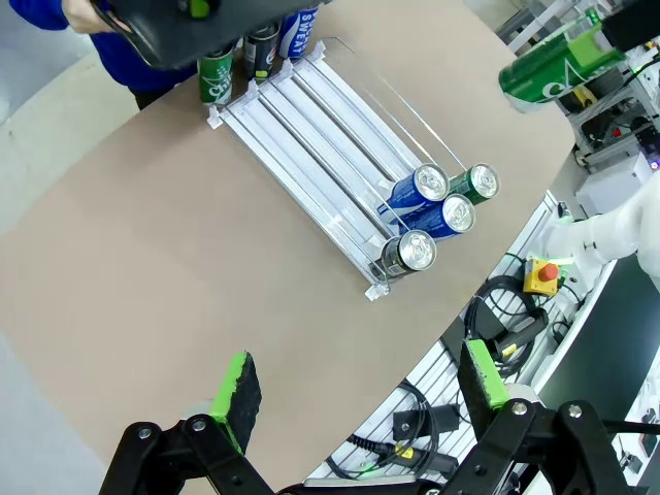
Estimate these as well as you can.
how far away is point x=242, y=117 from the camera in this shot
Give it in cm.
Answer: Approximately 55.5 centimetres.
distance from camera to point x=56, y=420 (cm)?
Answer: Approximately 107.7 centimetres.
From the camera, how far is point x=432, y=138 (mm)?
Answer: Approximately 647 millimetres.
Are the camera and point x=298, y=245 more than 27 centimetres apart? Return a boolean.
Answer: True
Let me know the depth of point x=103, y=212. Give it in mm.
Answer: Approximately 484 millimetres.
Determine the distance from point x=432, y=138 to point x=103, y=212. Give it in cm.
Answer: Approximately 56.8 centimetres.
